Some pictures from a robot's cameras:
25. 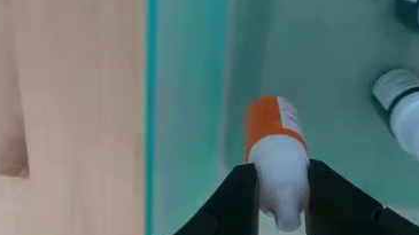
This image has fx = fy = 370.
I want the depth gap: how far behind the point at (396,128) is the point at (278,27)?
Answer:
2.5 centimeters
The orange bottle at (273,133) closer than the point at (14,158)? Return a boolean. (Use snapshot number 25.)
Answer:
True
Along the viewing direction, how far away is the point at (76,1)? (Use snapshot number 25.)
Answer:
12.5 centimeters
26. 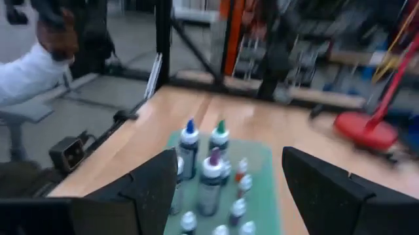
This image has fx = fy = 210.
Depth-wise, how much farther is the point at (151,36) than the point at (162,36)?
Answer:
356.2 centimeters
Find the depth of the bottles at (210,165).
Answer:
28.9 centimeters
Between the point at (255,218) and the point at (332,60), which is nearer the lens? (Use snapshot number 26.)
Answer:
The point at (255,218)
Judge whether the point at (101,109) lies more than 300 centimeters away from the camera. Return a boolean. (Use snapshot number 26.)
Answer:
False
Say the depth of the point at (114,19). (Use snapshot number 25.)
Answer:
12.6 centimeters
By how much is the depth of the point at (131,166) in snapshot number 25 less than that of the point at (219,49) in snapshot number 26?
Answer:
250.1 centimeters
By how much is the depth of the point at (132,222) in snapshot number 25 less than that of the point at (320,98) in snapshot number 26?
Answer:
55.7 centimeters
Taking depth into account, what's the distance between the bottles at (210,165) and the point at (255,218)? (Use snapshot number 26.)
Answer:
12.1 centimeters
